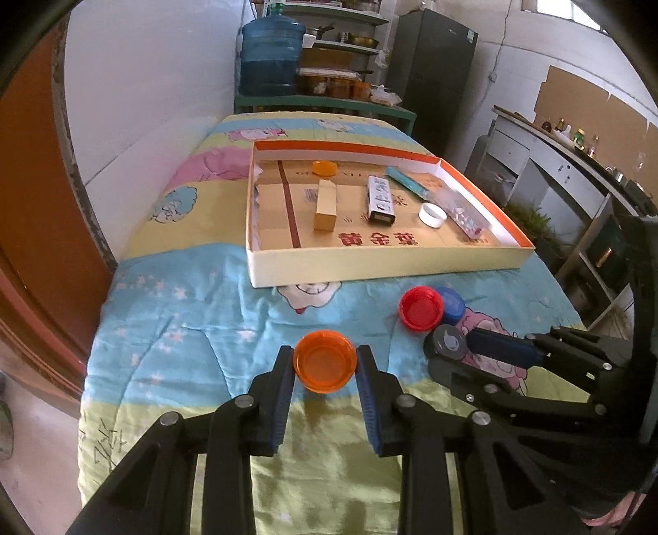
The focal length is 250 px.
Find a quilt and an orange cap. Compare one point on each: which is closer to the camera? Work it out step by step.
Quilt: pixel (185, 328), depth ≈ 14.0 cm
Orange cap: pixel (325, 366), depth ≈ 11.9 cm
Comparison: 11.9 < 14.0
Answer: orange cap
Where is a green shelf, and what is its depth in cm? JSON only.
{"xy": [325, 102], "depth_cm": 84.7}
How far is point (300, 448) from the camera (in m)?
0.107
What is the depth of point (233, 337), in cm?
14.2
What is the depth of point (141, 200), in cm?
20.6
